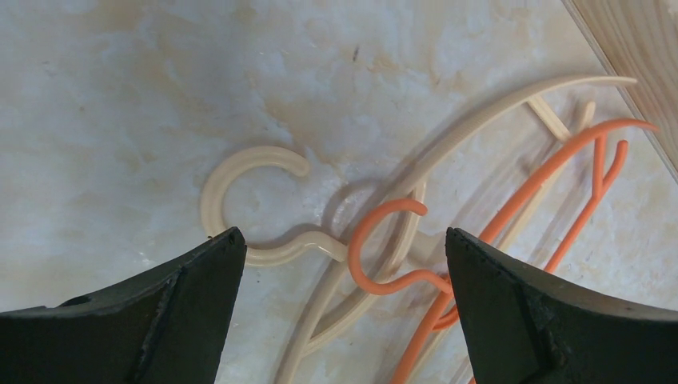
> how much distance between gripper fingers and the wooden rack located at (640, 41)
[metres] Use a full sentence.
The wooden rack located at (640, 41) lies roughly 0.236 m from the fingertips.
